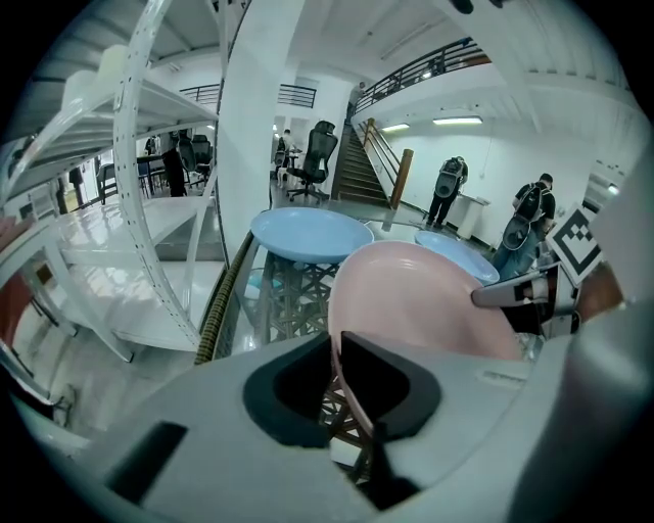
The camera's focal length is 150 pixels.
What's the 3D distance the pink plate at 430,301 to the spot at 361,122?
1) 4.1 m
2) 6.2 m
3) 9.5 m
2)
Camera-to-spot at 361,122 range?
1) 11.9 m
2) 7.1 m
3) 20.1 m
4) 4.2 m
4)
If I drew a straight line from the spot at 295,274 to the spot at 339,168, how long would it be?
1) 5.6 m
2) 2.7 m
2)
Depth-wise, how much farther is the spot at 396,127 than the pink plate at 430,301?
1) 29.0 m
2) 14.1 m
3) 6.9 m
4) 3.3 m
4)
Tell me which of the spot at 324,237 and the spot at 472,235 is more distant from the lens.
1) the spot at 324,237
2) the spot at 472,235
2)
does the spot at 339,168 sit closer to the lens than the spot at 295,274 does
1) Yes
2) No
2)
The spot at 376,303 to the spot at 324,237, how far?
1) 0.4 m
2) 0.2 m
2)
